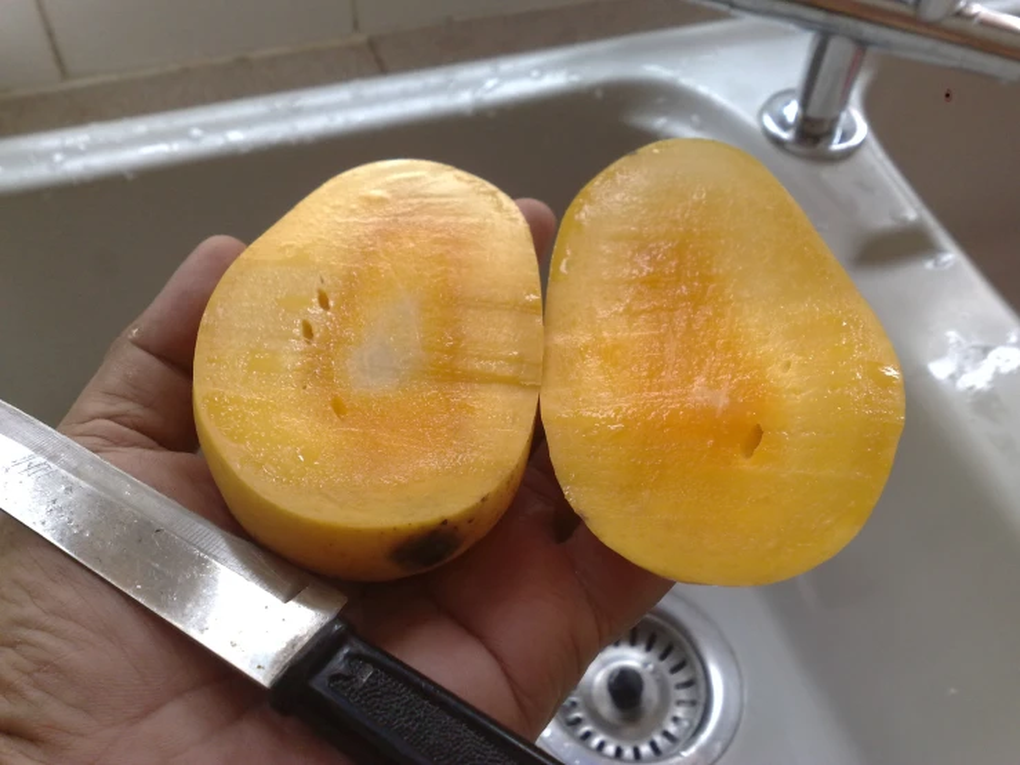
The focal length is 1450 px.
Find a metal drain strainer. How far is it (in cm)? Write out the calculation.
Location: (653, 696)
Endpoints: (552, 753), (730, 652)
Apparent span = √((730 - 552)² + (753 - 652)²) = 205 px
Actual span ≈ 7.5 cm
Depth = focal length · actual span / apparent span = 1450 · 7.5 / 205 = 53.0 cm
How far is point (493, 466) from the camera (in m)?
0.428
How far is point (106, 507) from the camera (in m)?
0.434
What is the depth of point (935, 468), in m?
0.483
